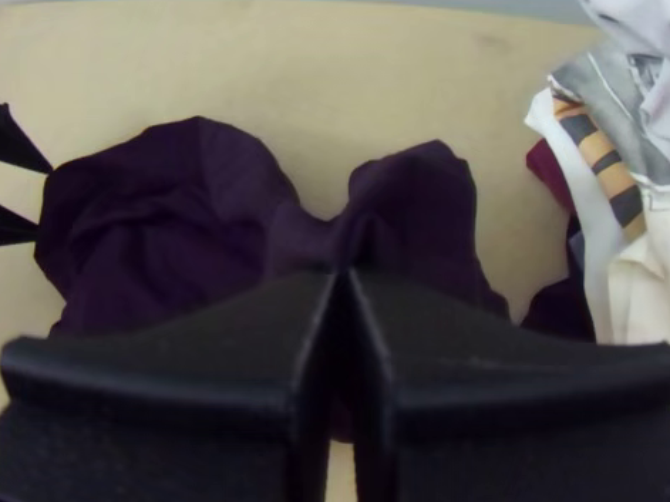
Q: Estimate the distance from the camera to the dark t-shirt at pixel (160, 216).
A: 37.1 cm.
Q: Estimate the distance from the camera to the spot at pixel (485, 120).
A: 39.6 cm.
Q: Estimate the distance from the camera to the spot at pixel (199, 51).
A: 50.5 cm.
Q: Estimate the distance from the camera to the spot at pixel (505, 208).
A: 36.4 cm.
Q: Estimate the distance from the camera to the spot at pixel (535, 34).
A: 41.6 cm.
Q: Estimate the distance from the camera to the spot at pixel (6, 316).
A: 43.1 cm.
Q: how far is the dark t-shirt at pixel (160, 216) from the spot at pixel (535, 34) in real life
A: 38.6 cm.
